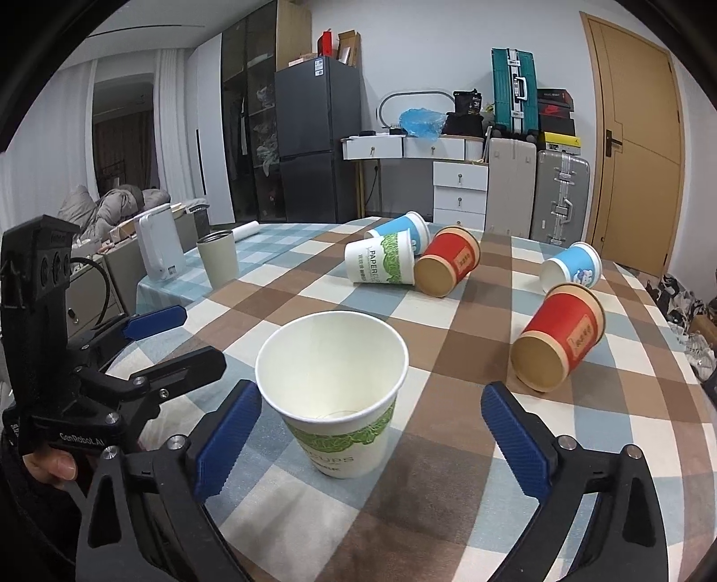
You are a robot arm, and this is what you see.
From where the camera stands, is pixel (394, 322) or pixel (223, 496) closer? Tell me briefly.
Pixel (223, 496) is closer.
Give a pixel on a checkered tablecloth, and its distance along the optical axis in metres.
(448, 484), 0.15 m
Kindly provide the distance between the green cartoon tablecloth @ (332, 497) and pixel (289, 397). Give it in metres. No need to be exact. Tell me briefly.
I can't tell, because I don't see any green cartoon tablecloth.
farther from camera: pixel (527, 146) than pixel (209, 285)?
Yes
